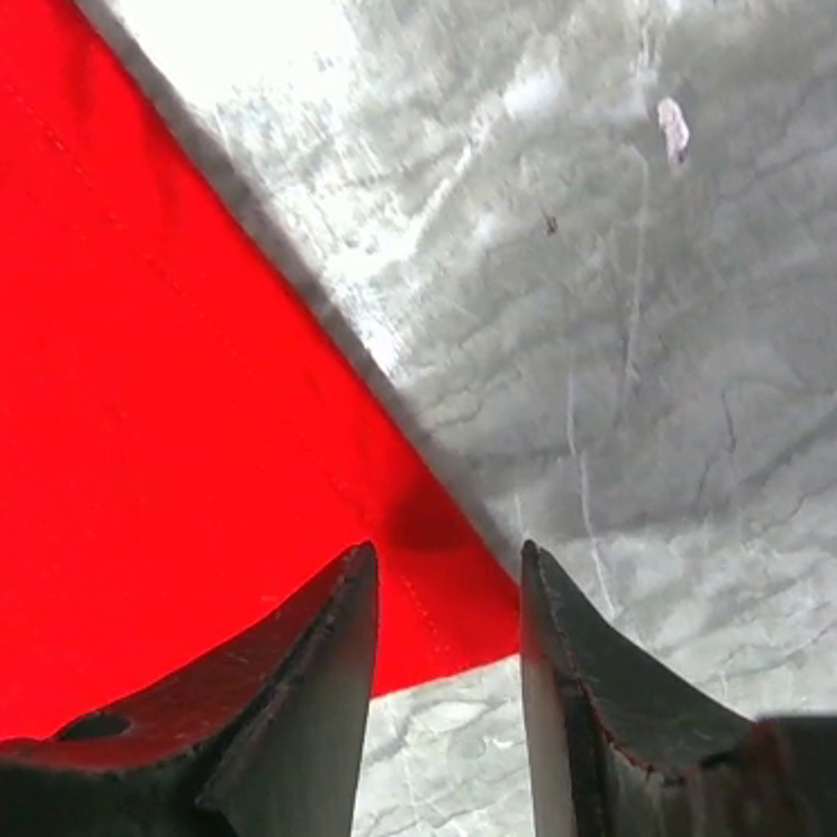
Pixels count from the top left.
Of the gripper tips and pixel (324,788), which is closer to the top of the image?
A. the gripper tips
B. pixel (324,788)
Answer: A.
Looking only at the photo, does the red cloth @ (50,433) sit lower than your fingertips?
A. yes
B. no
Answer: B.
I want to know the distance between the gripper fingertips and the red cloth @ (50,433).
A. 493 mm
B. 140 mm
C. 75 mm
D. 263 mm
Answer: C.
